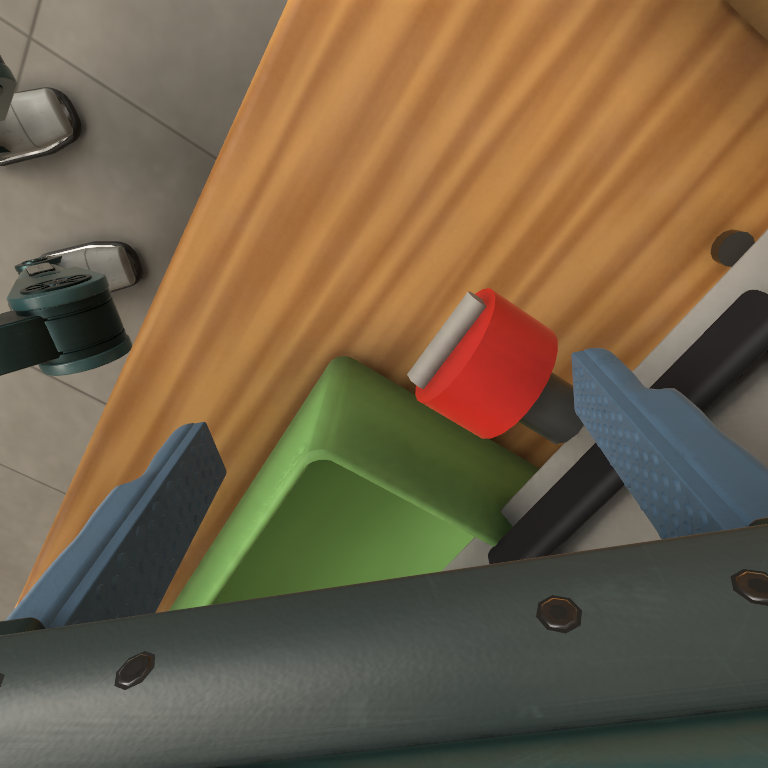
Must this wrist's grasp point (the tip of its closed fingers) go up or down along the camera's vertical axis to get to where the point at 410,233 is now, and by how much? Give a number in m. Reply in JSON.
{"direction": "up", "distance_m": 0.086}

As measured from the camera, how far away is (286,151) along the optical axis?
23.6cm

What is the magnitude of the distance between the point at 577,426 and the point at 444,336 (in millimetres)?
57

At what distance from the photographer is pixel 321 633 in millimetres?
59

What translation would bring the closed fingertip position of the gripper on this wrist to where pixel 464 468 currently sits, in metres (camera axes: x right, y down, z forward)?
(0.039, 0.032, 0.093)

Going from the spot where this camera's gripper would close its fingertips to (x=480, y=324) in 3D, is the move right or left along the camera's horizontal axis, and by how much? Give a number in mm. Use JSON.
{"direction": "right", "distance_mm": 30}

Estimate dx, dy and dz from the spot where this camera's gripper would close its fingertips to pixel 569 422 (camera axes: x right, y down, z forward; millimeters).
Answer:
(64, 4, 22)

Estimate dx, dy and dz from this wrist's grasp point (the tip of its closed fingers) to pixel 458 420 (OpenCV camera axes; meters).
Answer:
(0.024, 0.003, 0.017)

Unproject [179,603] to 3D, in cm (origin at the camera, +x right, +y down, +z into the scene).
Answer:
(-13.2, 14.2, 32.2)

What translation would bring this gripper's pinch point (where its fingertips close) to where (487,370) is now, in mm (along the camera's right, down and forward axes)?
(31, -14, 1)

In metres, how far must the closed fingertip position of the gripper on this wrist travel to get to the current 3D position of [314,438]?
0.06

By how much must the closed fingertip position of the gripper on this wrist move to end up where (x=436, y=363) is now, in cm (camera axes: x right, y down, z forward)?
(1.7, -1.7, 1.9)

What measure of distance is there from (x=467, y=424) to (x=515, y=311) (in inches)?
1.60

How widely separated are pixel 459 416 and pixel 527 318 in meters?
0.04

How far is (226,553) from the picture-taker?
243mm

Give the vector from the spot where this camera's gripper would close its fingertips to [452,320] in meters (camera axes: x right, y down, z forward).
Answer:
(0.022, -0.031, 0.015)

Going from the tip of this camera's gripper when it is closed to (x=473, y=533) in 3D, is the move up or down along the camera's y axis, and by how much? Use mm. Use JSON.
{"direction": "down", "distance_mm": 52}

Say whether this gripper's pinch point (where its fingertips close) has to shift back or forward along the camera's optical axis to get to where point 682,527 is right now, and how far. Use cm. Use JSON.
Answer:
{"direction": "back", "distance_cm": 6.3}

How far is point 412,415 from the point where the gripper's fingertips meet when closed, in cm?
10.9

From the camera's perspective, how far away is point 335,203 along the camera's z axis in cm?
24.6
